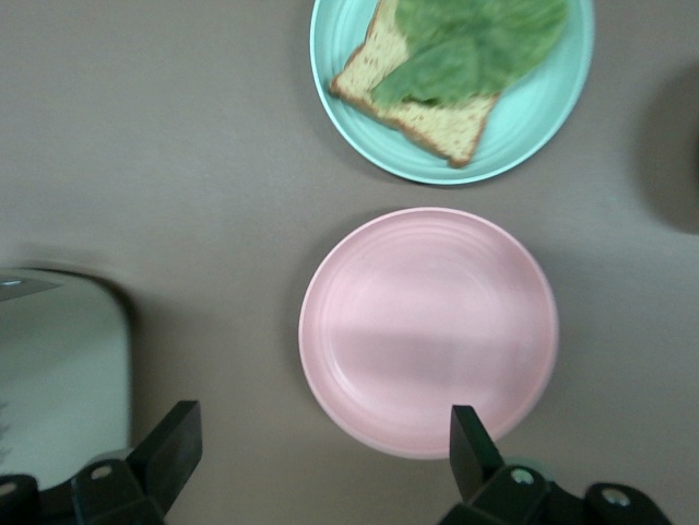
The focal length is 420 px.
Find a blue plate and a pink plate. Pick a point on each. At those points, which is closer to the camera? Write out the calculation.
Blue plate: pixel (530, 112), depth ≈ 31.5 cm
Pink plate: pixel (428, 312), depth ≈ 34.7 cm
Compare the depths: 31.5 < 34.7
Closer to the camera: blue plate
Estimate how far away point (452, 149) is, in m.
0.308
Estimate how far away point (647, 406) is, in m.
0.352
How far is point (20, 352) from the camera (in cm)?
23.9
